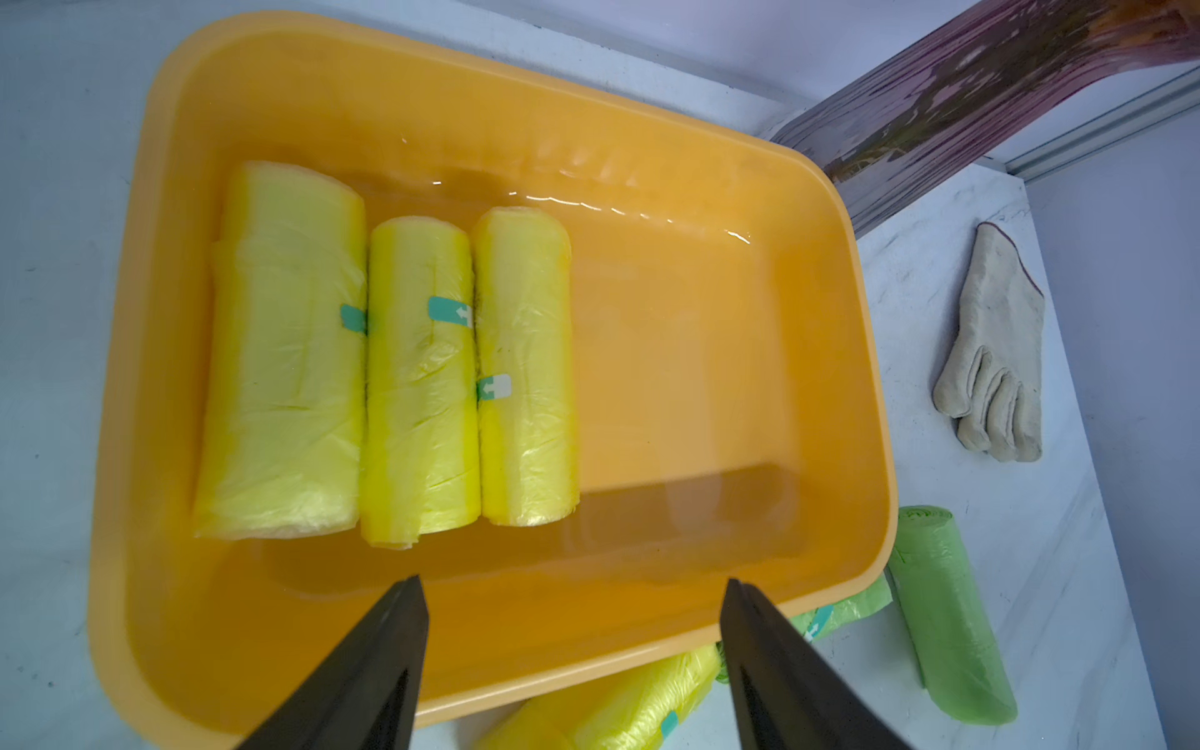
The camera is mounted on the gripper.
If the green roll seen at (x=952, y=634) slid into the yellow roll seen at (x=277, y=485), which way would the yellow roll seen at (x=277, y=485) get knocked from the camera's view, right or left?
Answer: Left.
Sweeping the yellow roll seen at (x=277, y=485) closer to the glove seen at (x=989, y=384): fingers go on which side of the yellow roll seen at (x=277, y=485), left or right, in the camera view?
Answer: Left.
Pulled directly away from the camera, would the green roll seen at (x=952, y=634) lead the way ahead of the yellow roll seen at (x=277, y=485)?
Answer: Yes.
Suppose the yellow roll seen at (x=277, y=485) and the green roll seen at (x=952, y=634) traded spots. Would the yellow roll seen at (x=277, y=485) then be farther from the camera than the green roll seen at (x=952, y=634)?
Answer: Yes.
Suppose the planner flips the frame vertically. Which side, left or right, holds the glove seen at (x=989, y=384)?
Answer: Right.
